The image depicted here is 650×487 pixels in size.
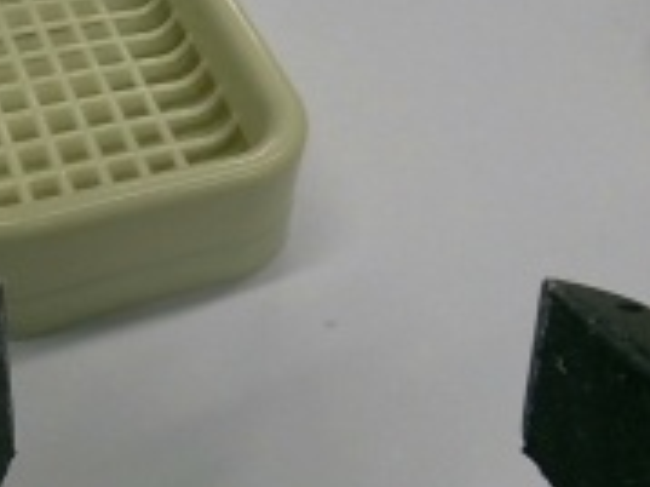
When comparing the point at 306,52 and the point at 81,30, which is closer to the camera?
the point at 81,30

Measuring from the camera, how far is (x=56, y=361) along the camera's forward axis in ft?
0.499

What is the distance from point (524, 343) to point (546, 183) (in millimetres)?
53

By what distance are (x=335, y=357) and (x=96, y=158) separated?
0.220 ft

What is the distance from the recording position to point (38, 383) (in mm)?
148

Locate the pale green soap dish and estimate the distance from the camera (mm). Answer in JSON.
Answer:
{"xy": [63, 78], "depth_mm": 180}

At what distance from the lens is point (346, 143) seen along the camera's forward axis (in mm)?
211

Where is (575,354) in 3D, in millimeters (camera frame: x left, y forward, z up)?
(-28, 96, -13)

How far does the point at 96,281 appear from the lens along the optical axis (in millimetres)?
150

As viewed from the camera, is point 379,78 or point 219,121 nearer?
point 219,121

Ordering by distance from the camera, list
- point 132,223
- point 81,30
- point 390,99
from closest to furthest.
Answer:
point 132,223, point 81,30, point 390,99

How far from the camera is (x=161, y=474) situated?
5.63 inches

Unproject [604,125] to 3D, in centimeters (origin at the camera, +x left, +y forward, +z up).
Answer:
(-7.6, 23.9, 3.3)

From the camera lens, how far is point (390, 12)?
0.825 feet

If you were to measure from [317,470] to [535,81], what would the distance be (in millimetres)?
143

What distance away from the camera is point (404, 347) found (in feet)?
0.573

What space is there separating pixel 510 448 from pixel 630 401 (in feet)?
0.269

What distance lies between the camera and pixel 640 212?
0.219 metres
